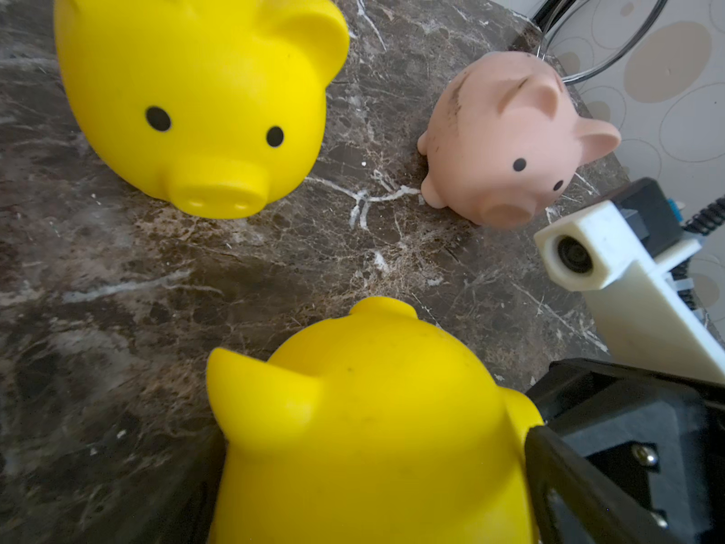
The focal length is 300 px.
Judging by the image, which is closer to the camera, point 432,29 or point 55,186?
point 55,186

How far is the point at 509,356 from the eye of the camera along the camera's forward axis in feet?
0.763

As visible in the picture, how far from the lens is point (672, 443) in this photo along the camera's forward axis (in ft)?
0.351

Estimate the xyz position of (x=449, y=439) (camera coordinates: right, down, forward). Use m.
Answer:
(0.024, 0.043, 0.083)

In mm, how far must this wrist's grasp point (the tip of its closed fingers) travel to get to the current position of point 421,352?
31

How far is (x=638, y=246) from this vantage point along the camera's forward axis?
12.3 centimetres

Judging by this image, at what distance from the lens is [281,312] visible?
17.0 centimetres

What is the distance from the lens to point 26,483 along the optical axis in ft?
0.365

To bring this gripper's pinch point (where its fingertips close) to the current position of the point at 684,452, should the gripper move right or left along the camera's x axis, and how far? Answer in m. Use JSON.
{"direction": "right", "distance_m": 0.114}

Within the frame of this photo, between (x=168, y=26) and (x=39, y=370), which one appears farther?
(x=39, y=370)

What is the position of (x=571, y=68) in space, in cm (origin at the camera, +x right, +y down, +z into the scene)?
(41.0, -37.4, 58.2)

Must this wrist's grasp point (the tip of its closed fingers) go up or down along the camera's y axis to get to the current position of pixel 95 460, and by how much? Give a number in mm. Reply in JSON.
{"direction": "down", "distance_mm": 18}

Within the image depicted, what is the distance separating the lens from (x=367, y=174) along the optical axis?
23.5 centimetres

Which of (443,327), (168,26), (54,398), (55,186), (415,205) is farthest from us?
(415,205)

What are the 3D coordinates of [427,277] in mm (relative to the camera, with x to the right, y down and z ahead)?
(49, 4, 224)

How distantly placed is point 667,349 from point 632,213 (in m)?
0.058

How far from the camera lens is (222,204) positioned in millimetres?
126

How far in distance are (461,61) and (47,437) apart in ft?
1.506

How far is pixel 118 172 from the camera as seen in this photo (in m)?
0.123

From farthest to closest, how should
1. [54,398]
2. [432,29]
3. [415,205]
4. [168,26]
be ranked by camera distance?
[432,29] → [415,205] → [54,398] → [168,26]

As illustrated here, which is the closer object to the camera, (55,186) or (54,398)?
(54,398)

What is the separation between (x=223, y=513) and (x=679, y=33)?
30.41 inches

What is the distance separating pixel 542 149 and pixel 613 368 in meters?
0.121

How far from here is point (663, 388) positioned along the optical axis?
0.114 metres

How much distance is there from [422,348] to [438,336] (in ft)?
0.035

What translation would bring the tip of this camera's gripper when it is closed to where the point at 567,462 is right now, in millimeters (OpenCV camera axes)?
(49, -5, -20)

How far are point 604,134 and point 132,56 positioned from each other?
0.771 ft
